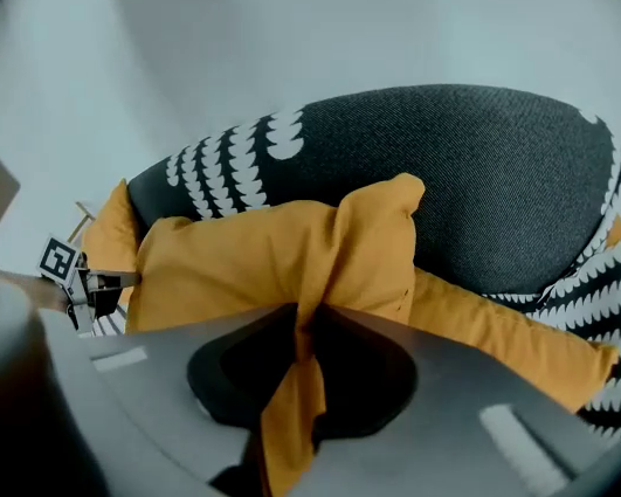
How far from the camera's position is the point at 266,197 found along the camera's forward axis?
0.225 meters

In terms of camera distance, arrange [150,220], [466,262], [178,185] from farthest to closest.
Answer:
[150,220], [178,185], [466,262]

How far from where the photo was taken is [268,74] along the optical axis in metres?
0.163

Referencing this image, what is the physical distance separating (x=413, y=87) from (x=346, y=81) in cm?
8.0

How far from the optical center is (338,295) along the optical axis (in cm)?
11.0

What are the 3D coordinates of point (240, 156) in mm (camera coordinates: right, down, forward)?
(-95, -122, 209)

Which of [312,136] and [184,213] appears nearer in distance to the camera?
[312,136]

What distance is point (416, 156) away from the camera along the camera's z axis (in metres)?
0.138

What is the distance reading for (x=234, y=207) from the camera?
0.259 meters

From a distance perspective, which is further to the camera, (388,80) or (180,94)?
(180,94)

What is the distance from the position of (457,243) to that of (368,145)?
141 millimetres

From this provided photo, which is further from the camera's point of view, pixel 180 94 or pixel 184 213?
pixel 184 213

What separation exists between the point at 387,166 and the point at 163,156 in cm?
50.5

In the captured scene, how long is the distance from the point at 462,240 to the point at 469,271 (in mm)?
44

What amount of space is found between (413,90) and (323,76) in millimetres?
108

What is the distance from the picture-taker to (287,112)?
0.177 m

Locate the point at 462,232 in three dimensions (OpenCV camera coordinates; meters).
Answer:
(0.159, -0.013, 0.153)

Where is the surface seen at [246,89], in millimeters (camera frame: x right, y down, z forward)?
(-93, -221, 185)

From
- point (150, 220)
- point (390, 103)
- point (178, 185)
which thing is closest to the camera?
point (390, 103)

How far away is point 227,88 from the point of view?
0.186 m

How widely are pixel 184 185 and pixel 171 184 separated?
0.053 metres

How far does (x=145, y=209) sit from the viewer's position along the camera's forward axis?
0.414m

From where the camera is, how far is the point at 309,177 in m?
0.190
